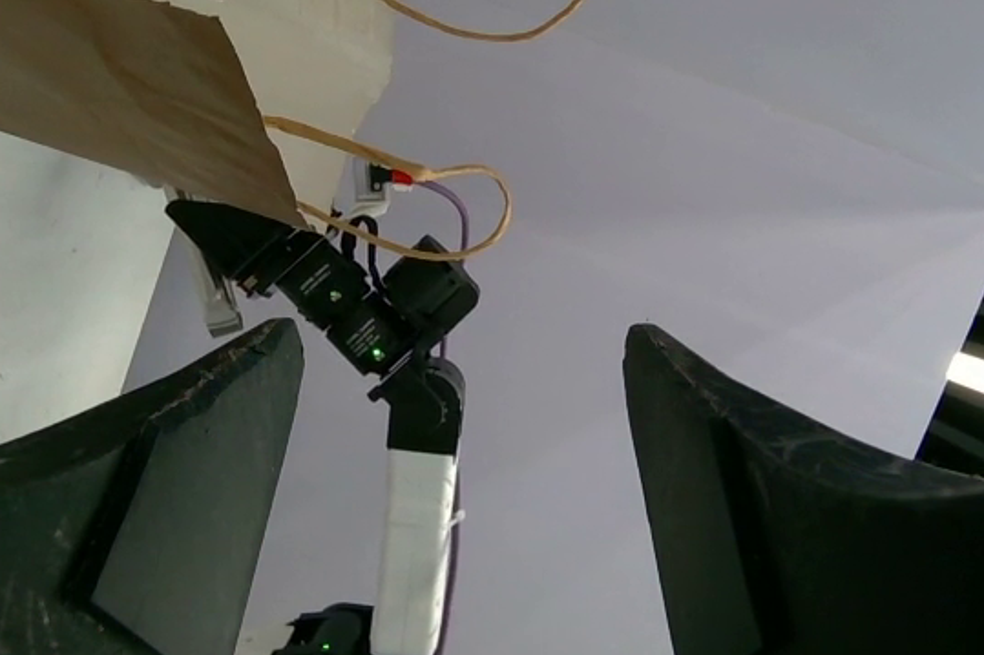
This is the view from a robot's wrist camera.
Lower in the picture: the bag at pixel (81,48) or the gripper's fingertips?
The gripper's fingertips are lower in the picture.
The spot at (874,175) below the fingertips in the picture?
No.
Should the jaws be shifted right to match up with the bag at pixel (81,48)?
No.
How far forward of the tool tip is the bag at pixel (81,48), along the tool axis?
I'd say 102 mm.
